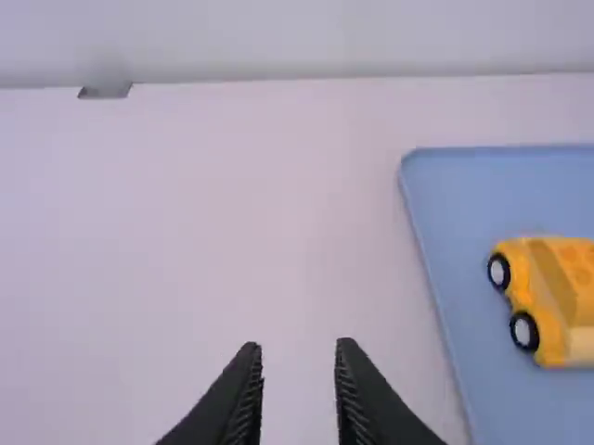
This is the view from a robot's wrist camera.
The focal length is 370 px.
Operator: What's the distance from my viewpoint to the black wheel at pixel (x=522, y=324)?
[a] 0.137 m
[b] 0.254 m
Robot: b
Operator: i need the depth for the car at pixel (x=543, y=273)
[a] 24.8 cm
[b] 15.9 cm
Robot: a
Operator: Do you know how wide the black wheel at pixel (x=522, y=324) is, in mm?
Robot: 20 mm
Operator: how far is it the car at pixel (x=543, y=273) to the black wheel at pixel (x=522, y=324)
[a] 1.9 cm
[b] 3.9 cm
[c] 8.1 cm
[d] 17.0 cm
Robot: b
